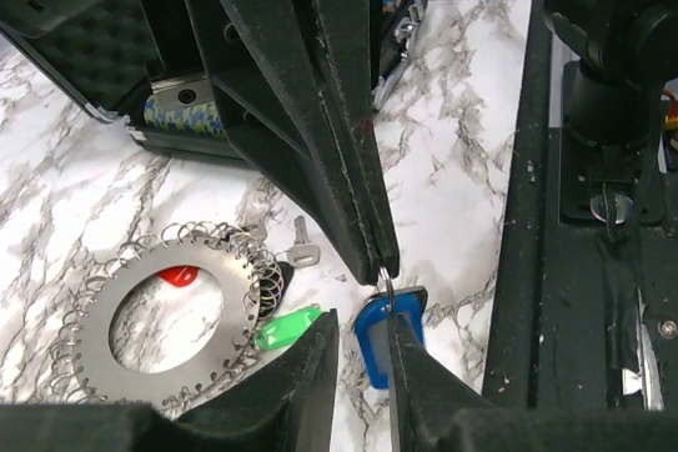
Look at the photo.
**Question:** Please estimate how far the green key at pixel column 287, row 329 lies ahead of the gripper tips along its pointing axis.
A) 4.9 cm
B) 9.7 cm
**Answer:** B

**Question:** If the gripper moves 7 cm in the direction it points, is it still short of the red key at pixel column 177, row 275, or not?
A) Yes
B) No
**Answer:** A

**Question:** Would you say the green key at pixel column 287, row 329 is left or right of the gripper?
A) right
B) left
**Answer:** B

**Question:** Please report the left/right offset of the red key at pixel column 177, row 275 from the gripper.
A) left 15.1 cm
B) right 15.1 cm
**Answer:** A

